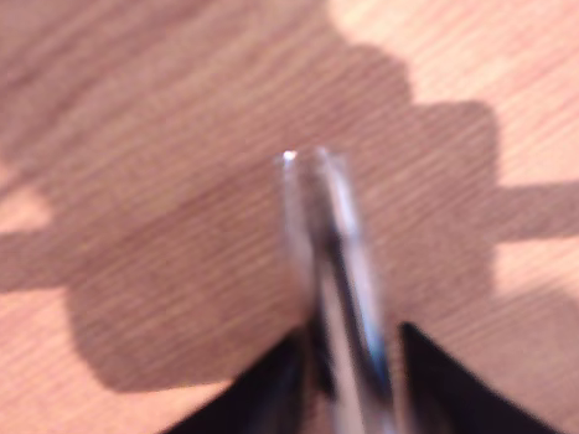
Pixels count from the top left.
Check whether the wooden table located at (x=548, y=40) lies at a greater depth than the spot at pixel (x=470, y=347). No
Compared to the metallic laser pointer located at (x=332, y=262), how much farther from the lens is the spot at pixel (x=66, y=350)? 2.2 centimeters
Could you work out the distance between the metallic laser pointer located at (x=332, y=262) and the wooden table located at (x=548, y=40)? 6.9 centimeters
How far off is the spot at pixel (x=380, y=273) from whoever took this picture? 14.0 centimeters
